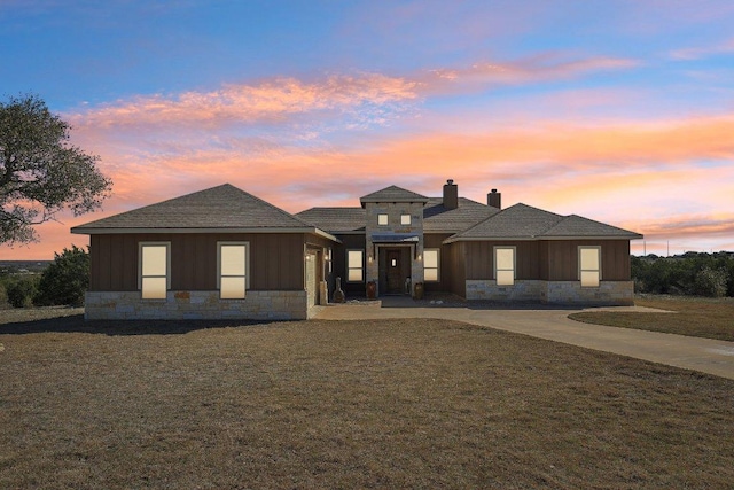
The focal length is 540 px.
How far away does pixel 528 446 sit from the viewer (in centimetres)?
564

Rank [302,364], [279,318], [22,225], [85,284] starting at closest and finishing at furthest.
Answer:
[302,364] → [279,318] → [22,225] → [85,284]

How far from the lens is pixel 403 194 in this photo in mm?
26391

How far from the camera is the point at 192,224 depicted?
683 inches

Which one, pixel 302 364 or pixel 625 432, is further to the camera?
pixel 302 364

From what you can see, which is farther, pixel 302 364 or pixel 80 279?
pixel 80 279

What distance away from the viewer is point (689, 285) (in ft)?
108

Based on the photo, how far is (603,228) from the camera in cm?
2291

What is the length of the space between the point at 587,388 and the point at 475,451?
340 centimetres

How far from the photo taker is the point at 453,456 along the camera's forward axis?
5367mm

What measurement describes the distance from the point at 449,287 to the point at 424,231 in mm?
3243

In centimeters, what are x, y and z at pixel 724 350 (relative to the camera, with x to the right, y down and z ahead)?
(752, 222, 1136)

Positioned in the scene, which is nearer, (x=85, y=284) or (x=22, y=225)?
(x=22, y=225)

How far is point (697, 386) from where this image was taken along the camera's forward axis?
8.20 metres

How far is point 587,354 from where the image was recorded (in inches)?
427

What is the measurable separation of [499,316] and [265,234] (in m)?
8.35

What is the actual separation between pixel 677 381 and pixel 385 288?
823 inches

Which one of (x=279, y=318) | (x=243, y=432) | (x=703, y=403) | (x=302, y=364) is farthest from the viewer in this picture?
(x=279, y=318)

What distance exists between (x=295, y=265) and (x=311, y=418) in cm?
1101

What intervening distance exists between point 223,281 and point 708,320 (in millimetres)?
15294

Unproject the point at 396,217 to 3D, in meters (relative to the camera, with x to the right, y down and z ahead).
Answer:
(1.44, -1.35, 26.53)

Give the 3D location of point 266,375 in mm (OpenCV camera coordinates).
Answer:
(-1688, 2199, 9070)

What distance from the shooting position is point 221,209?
18547 millimetres
